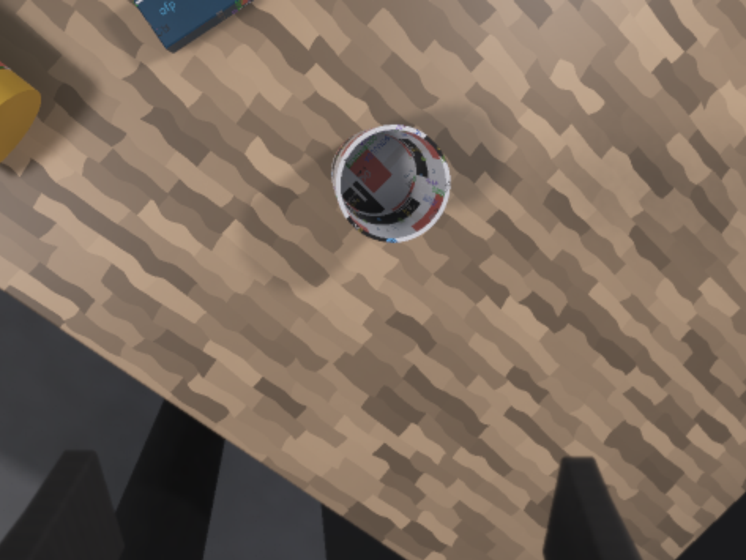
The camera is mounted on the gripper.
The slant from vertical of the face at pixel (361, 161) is 90 degrees.
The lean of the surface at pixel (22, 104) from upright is 0 degrees.
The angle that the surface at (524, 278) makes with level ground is 0 degrees.
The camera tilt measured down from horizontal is 73 degrees.
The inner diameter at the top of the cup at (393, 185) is 5.7 centimetres.
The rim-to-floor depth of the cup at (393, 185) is 7.3 centimetres.
